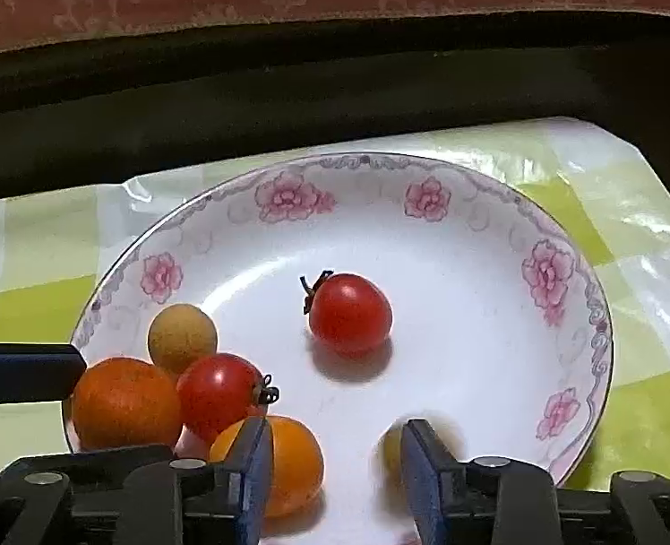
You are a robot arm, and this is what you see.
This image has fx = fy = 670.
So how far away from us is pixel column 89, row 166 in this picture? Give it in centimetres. 33.6 cm.
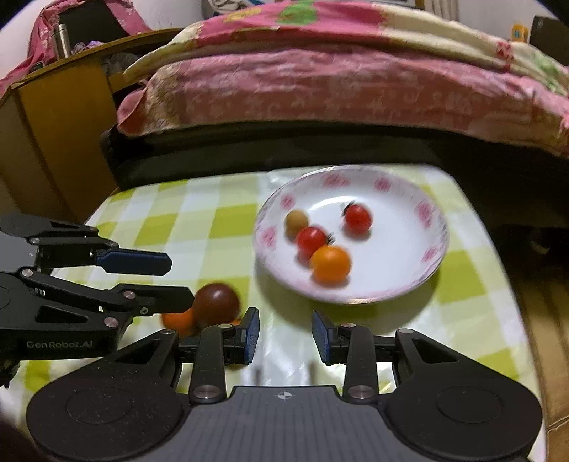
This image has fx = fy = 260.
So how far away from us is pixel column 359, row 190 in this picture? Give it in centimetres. 29.2 cm.
